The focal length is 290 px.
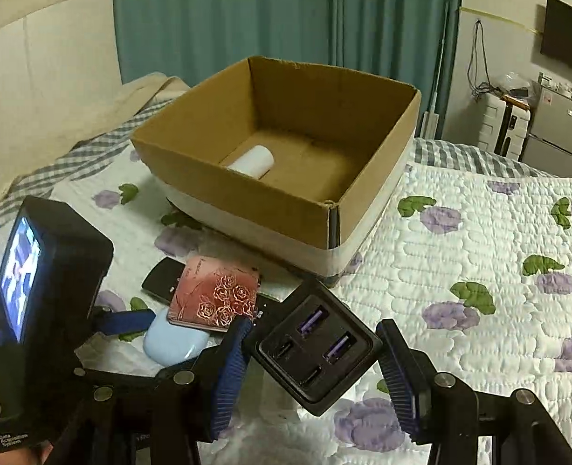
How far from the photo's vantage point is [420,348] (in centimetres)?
17.8

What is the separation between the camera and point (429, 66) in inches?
61.42

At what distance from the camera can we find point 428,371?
7.2 centimetres

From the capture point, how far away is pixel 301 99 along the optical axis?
326mm

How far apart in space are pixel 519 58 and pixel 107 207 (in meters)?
2.084

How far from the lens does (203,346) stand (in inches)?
7.80

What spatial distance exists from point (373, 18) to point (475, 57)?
758 millimetres

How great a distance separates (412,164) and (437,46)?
1815 mm

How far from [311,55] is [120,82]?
1386 mm

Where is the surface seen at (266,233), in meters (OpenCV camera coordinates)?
(-0.014, 0.001, 0.211)

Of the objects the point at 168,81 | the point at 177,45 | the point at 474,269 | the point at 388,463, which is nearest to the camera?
the point at 388,463

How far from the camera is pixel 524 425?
0.041 meters

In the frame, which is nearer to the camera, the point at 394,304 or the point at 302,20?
the point at 394,304

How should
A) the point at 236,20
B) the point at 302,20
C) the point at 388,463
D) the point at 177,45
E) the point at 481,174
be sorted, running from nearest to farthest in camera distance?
the point at 388,463 < the point at 481,174 < the point at 177,45 < the point at 236,20 < the point at 302,20

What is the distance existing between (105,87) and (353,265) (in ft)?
3.254

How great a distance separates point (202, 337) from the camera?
0.200 meters

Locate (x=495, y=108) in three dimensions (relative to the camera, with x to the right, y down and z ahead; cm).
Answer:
(105.1, -66.4, 108.6)

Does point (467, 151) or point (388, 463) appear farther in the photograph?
point (467, 151)

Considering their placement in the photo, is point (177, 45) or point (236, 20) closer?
point (177, 45)

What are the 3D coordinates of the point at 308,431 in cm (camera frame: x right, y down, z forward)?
(1.1, 12.5, 14.9)

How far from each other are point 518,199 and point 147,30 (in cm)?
126.7

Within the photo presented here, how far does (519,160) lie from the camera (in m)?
1.169

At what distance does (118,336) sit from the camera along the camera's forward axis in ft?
0.681
